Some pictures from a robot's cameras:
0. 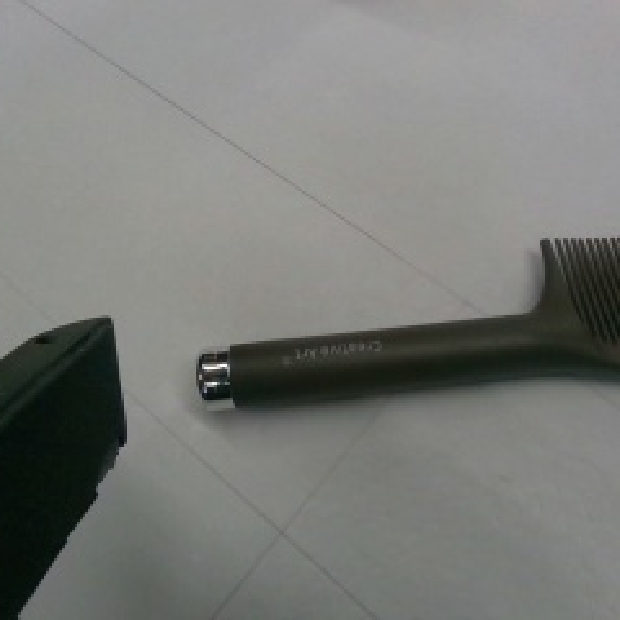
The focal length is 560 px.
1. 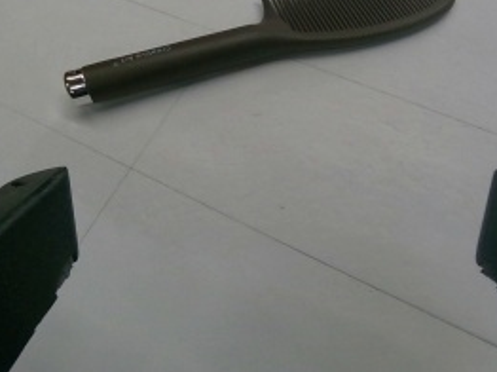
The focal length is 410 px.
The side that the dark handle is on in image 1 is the left.
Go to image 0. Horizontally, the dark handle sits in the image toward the right.
